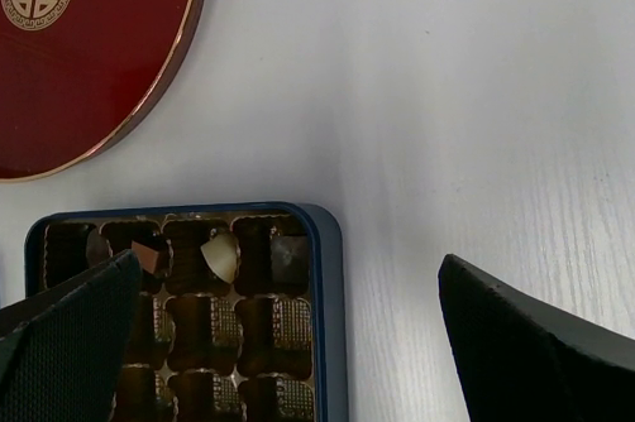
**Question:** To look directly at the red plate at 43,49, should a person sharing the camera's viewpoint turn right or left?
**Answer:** left

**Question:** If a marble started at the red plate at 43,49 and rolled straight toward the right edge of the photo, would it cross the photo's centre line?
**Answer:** yes

